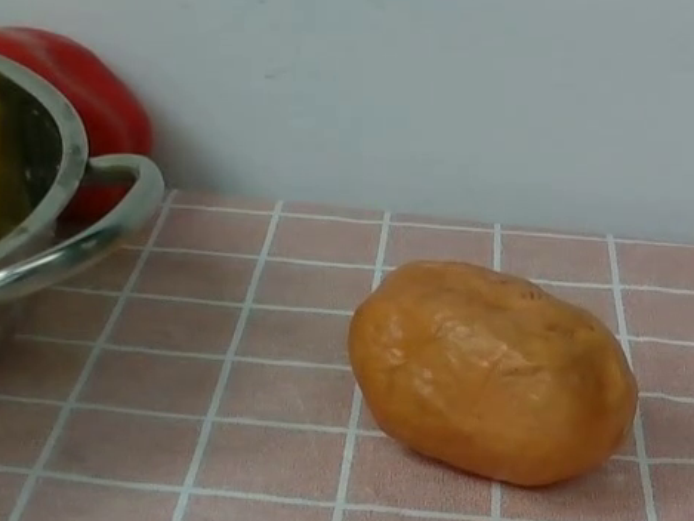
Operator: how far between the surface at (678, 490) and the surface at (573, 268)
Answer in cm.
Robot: 15.4 centimeters.
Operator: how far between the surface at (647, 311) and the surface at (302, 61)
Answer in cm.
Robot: 18.2 centimeters.
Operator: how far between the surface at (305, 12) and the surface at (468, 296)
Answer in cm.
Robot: 20.4 centimeters.
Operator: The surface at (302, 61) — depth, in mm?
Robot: 589 millimeters.
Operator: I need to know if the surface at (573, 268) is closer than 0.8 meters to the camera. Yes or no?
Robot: Yes.
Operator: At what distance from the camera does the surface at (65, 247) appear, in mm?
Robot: 389 millimeters.
